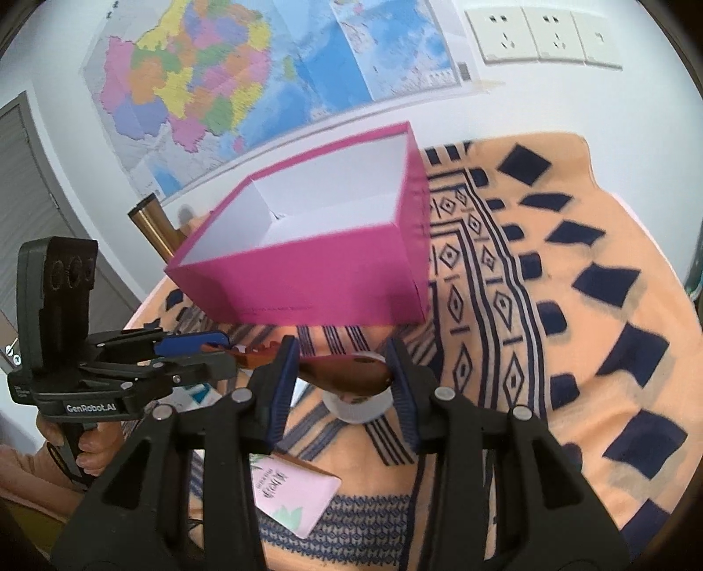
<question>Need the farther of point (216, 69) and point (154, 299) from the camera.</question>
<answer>point (154, 299)</answer>
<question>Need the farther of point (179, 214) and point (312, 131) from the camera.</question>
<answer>point (179, 214)</answer>
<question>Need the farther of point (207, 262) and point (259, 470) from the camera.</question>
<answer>point (207, 262)</answer>
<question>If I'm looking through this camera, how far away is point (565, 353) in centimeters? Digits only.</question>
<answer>14.0</answer>
